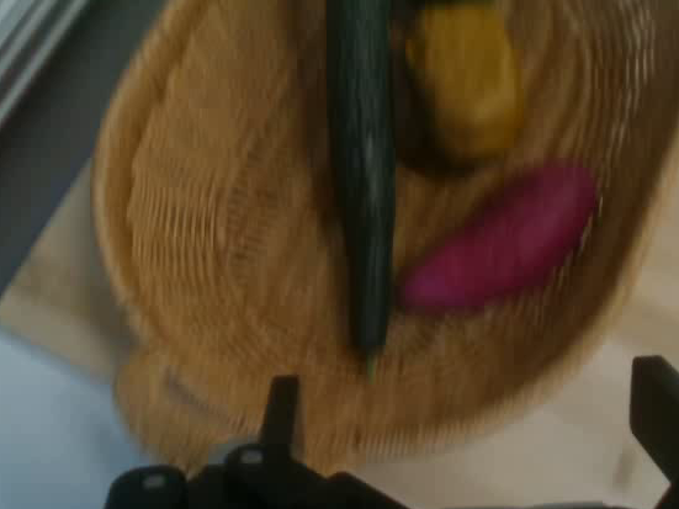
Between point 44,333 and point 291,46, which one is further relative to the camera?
point 291,46

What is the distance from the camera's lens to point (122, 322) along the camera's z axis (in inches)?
15.72

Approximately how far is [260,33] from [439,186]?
13.8cm

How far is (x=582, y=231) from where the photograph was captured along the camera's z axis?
14.84 inches

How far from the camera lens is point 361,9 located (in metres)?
0.381

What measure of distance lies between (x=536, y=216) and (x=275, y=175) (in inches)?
5.73

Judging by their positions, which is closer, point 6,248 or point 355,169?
point 355,169

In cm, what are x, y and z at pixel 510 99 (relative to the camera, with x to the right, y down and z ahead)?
(8.6, -7.8, 37.9)

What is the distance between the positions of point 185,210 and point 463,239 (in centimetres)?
15.1

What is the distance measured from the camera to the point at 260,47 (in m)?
0.439

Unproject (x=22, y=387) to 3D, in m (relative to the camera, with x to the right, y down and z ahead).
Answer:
(-0.166, 0.070, 0.390)

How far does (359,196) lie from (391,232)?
0.081 ft

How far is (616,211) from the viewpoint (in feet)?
1.226

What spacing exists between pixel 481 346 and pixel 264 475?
0.866ft

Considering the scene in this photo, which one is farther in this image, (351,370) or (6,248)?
(6,248)

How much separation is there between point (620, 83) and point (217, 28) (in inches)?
8.93

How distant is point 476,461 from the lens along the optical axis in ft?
1.226

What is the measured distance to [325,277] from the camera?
401mm

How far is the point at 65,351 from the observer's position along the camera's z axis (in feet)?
1.297

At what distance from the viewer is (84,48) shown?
482mm

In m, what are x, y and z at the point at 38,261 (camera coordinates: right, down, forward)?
(-0.166, 0.004, 0.412)
